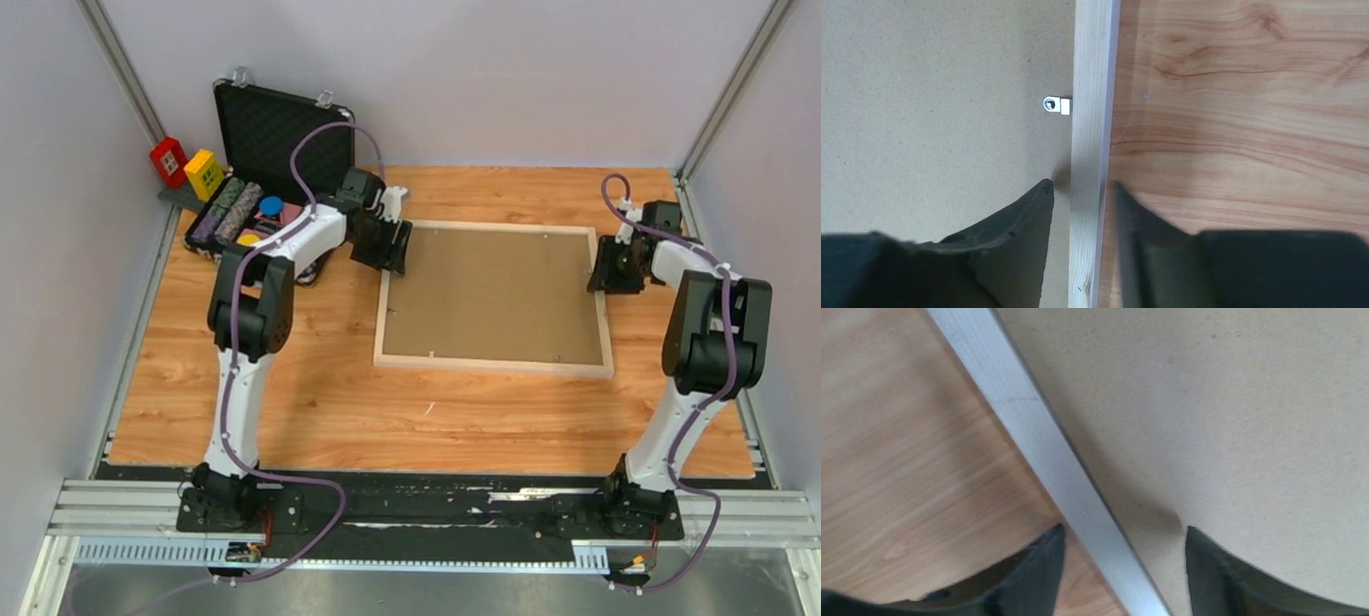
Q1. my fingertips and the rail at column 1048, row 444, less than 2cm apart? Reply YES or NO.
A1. NO

